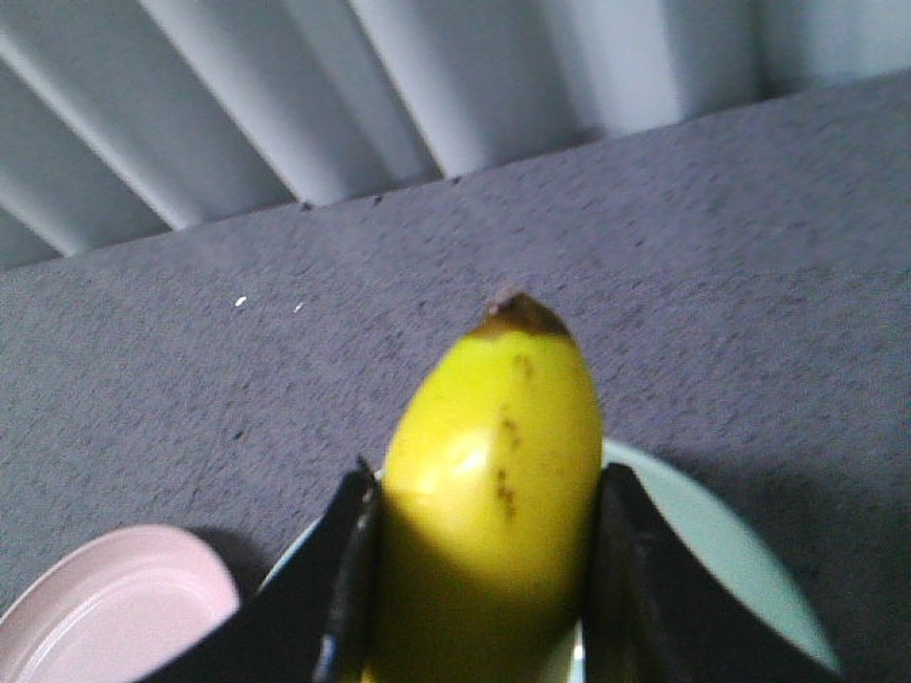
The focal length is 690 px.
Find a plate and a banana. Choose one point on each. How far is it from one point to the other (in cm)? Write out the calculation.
Plate: at (131, 598), depth ~ 38.0 cm
Banana: at (494, 448), depth ~ 9.1 cm
Difference across the image ~ 22.4 cm
Depth difference = 38.0 - 9.1 = 28.9 cm
Distance = sqrt(difference across the image**2 + depth difference**2) = sqrt(22.4**2 + 28.9**2) = 36.6 cm
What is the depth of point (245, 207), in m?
0.59
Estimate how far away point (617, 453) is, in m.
0.22
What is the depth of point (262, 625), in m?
0.07
